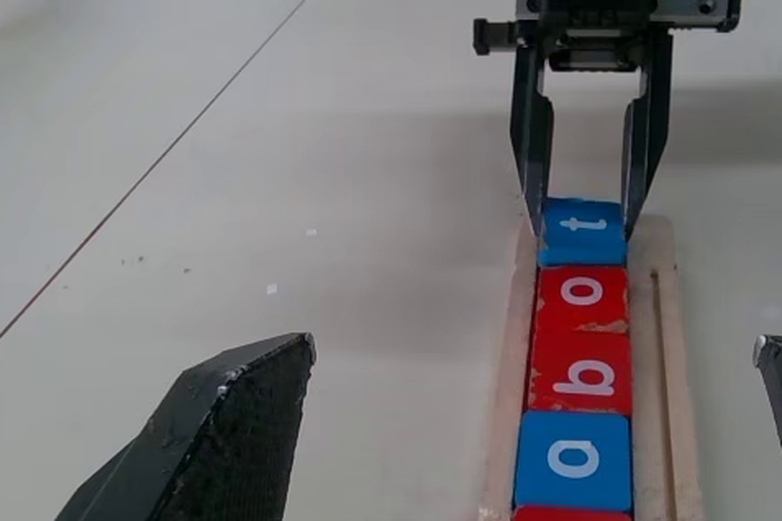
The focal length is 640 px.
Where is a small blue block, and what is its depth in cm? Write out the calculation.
Location: (572, 454)
Edges: (517, 458), (630, 463)
Size in the image = √((630 − 517)² + (463 − 458)²) = 113 px
Actual size ≈ 3.1 cm
Depth = focal length × actual size ÷ size in the image = 640 × 3.1 ÷ 113 = 17.6 cm
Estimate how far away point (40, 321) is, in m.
0.247
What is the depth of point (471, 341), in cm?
22.4
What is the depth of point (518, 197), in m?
0.277
